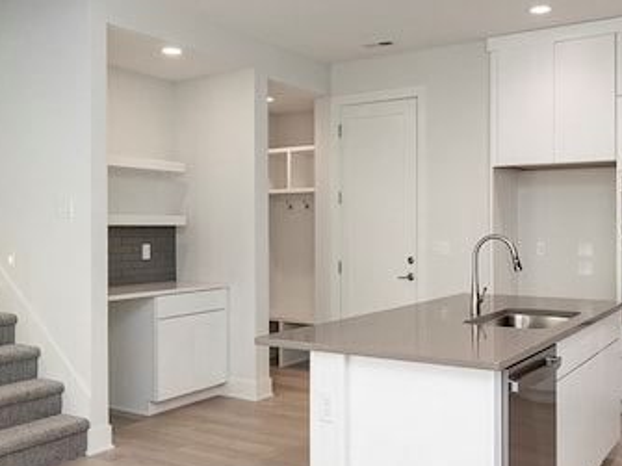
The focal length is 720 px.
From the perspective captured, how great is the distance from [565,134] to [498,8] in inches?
40.1

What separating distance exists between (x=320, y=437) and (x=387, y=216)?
344cm

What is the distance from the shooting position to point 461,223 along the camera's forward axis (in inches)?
214

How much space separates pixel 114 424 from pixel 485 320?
2727 mm

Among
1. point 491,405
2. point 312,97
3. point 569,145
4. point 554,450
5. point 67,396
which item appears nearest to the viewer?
point 491,405

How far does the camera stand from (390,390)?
7.91 ft

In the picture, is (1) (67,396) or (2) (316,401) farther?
(1) (67,396)

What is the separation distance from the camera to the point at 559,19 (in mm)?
4795

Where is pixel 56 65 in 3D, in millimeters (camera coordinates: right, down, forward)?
(-1467, -963, 4264)

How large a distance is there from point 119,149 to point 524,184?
3.12 meters

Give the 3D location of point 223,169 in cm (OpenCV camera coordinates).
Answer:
(-65, -47, 547)

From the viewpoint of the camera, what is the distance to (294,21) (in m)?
4.87

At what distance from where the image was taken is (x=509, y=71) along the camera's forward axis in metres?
5.19

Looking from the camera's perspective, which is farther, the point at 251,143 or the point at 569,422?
the point at 251,143

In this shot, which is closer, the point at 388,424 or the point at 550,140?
the point at 388,424

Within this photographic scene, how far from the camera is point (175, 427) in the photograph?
4.59 m

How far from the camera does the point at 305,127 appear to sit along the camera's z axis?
6.86 m

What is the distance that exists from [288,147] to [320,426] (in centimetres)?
459

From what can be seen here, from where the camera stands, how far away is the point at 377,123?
5874 millimetres

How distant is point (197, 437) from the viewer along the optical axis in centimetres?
438

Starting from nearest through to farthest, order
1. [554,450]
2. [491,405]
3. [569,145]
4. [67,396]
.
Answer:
[491,405] < [554,450] < [67,396] < [569,145]

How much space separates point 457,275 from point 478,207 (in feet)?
1.82

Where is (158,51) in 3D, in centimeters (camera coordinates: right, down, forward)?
(-101, -121, 487)
